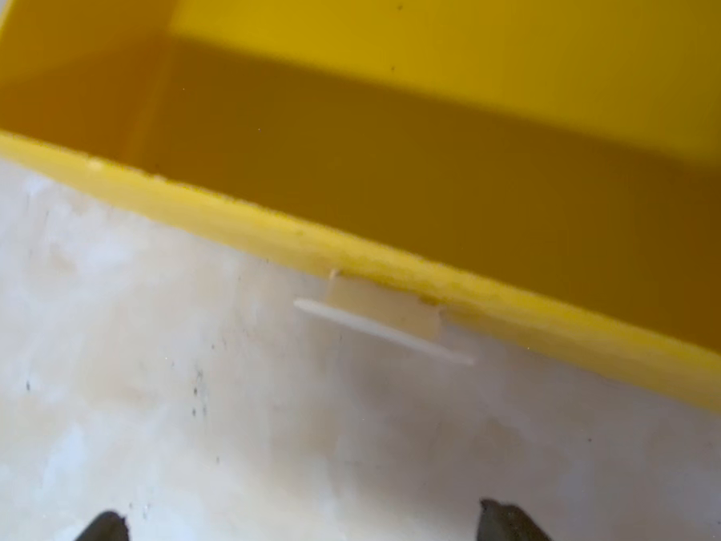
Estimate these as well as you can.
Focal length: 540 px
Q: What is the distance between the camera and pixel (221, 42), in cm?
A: 16.3 cm
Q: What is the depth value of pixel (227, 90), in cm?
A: 16.2 cm
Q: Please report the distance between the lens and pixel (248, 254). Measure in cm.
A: 16.0 cm
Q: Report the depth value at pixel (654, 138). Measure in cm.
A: 15.3 cm
